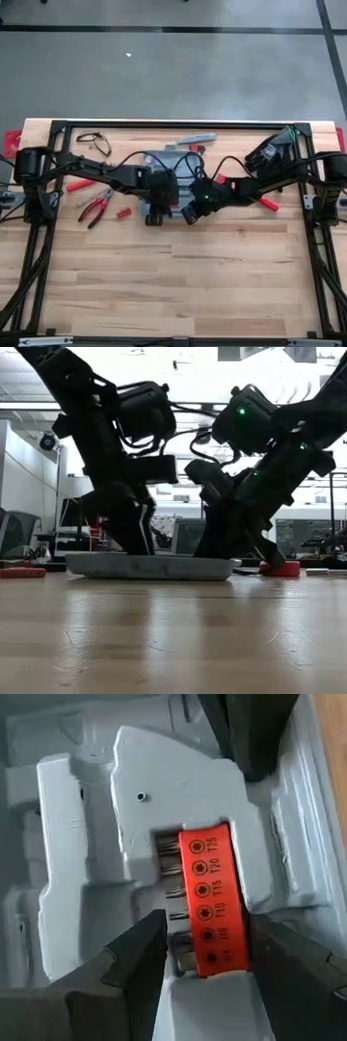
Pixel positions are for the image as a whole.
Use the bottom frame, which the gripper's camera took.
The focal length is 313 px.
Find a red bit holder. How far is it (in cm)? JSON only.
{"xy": [212, 900], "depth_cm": 10.2}
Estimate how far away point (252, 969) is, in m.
0.10
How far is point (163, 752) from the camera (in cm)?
10.7
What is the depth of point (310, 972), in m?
0.07
